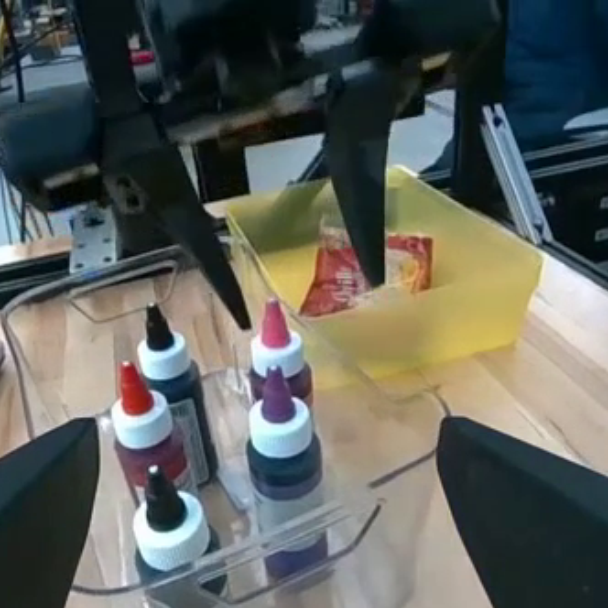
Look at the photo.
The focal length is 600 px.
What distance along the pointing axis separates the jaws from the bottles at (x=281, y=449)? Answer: roughly 12.9 cm
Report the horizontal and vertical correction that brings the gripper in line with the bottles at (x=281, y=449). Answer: 1.7 cm to the right, 7.9 cm down
